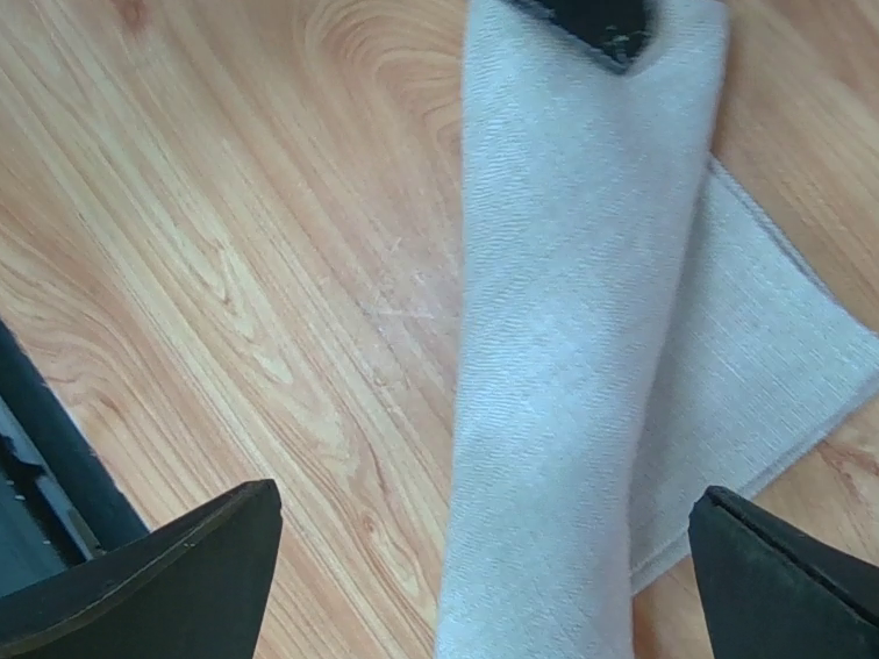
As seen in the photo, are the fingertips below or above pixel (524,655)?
above
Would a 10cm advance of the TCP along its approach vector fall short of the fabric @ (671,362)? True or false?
false
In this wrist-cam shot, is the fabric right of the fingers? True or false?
true
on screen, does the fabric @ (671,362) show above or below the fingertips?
above
